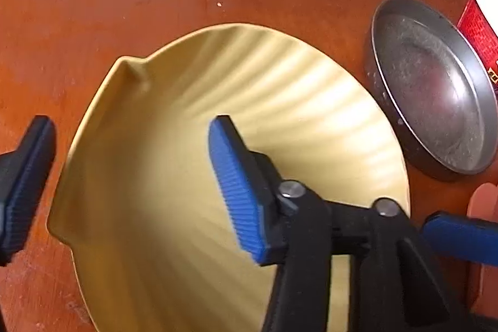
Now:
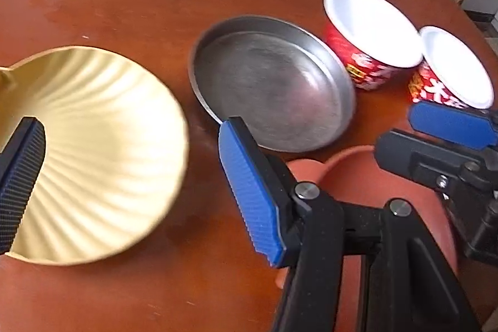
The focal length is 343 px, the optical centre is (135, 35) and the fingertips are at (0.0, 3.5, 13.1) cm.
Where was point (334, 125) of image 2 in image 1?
[480, 136]
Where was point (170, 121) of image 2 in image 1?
[382, 142]
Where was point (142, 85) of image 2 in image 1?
[338, 86]
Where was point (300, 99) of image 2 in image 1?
[450, 104]
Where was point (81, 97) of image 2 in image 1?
[245, 103]
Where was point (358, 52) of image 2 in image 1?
out of view
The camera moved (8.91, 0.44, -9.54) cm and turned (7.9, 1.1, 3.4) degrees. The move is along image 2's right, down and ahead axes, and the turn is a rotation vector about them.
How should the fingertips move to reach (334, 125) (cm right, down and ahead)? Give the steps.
In image 1: (480, 136)
Lens distortion: too large to triangulate
Depth ≈ 22.9 cm
Right of the camera ≈ 15.7 cm
Down from the camera ≈ 7.1 cm
From the fingertips = (right, down, depth) - fingertips = (15.7, 7.1, 22.9) - (0.0, 3.5, 13.1) = (15.7, 3.6, 9.8) cm
If I closed now, would that point be between the fingertips? no
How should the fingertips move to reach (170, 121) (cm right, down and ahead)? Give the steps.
In image 1: (382, 142)
Lens distortion: too large to triangulate
Depth ≈ 20.9 cm
Right of the camera ≈ 2.2 cm
Down from the camera ≈ 5.4 cm
From the fingertips = (right, down, depth) - fingertips = (2.2, 5.4, 20.9) - (0.0, 3.5, 13.1) = (2.2, 1.9, 7.8) cm
If I closed now, would that point be between the fingertips? no
